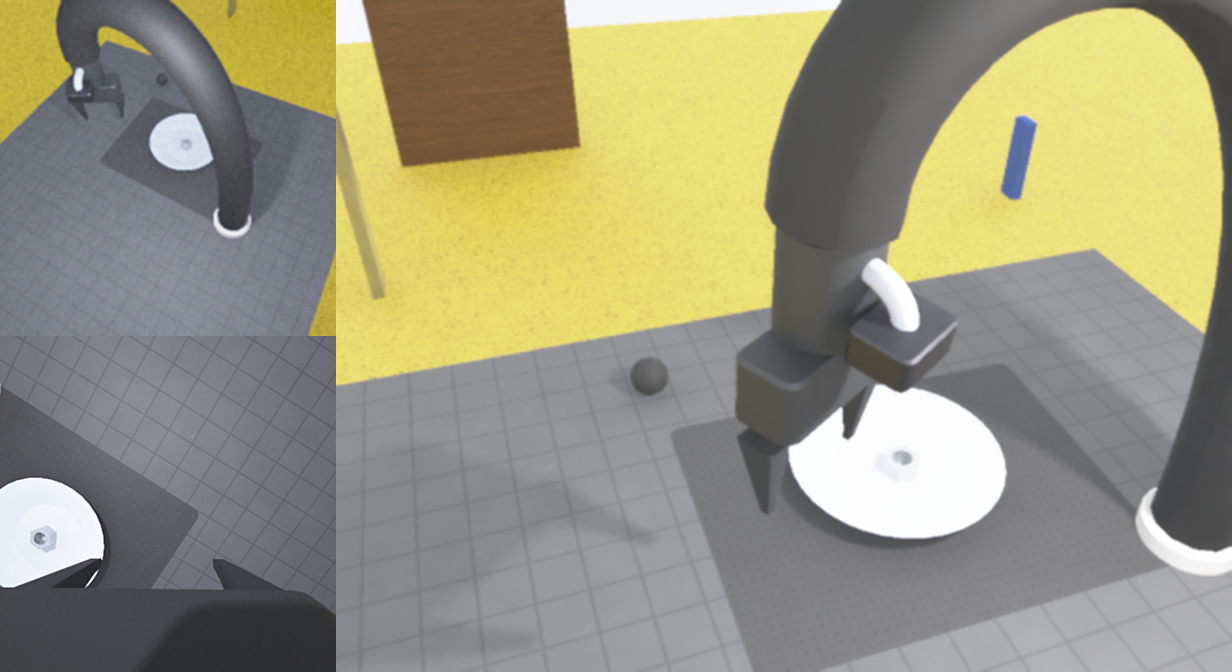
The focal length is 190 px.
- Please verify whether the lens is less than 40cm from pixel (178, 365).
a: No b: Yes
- b
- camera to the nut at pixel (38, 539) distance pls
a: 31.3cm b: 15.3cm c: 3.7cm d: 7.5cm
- a
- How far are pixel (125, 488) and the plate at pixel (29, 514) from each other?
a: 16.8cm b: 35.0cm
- a
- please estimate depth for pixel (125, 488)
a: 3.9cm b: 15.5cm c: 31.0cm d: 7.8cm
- c
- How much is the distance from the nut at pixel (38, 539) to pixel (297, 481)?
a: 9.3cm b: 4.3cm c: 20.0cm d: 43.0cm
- d
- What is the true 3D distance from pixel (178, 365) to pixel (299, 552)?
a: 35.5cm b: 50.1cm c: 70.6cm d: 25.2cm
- a
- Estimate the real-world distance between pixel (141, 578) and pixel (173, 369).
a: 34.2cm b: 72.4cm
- a
